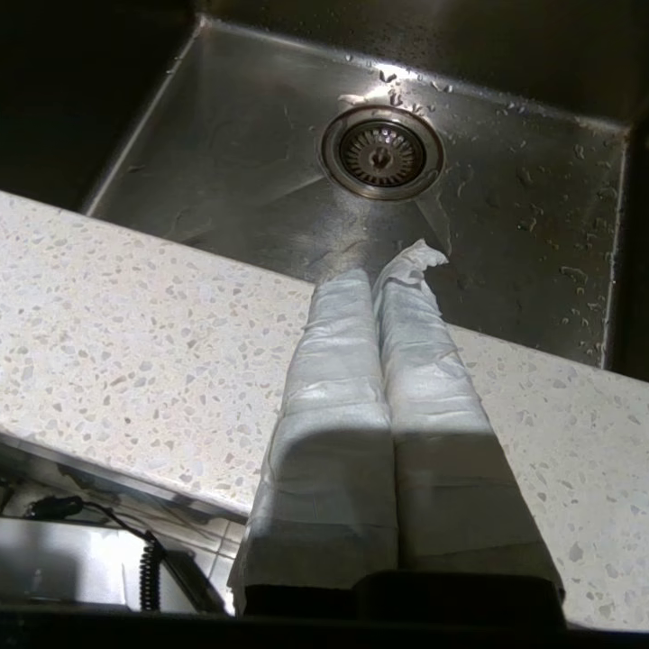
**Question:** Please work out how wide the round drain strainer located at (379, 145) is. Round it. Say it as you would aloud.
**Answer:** Twelve centimetres

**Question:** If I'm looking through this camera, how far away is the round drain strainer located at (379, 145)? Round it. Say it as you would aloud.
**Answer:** Sixty centimetres

